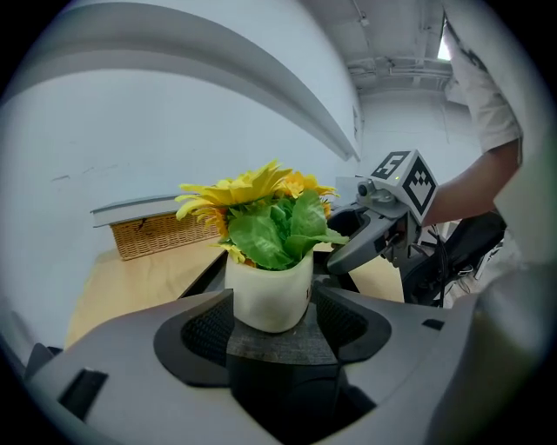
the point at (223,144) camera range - 470 mm
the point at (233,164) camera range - 533 mm
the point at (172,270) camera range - 216 mm
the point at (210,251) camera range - 309 mm
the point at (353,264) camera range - 130 mm
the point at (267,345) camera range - 104 mm
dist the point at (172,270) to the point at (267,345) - 235 mm
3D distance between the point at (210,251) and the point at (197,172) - 313 mm
